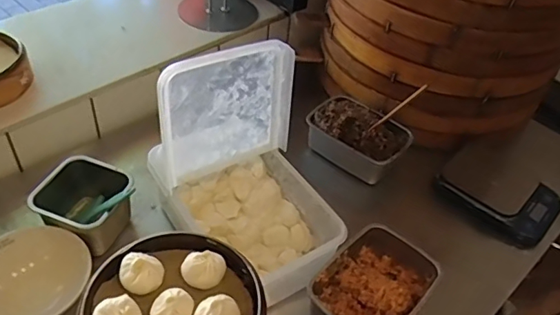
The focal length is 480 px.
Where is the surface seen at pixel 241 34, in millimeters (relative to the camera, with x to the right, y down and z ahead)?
(-89, -280, 1107)

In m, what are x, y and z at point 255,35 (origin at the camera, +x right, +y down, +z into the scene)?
(-0.056, -0.278, 1.105)

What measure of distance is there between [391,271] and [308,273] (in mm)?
154

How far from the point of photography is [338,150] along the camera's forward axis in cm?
90.8

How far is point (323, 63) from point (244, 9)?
0.276 metres

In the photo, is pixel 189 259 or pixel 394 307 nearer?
pixel 189 259

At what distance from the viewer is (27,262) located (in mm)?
683

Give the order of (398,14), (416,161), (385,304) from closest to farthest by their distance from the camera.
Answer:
(385,304) < (398,14) < (416,161)

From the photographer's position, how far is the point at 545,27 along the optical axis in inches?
32.25

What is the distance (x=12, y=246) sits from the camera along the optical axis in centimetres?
67.9

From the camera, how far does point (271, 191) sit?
82.1cm

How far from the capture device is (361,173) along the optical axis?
905 mm

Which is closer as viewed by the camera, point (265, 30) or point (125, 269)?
point (125, 269)

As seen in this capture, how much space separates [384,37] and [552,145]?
450 millimetres

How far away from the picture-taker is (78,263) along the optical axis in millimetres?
712

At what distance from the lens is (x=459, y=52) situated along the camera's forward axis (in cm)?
85.0

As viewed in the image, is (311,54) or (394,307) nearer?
(394,307)

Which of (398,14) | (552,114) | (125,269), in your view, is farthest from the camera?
(552,114)

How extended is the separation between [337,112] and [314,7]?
1.149ft

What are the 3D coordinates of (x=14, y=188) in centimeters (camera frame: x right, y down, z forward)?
(-49.2, 5.7, 89.8)

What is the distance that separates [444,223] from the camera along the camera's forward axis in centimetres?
87.0

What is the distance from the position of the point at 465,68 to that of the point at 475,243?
0.308 metres

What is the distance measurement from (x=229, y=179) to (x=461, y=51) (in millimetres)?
462
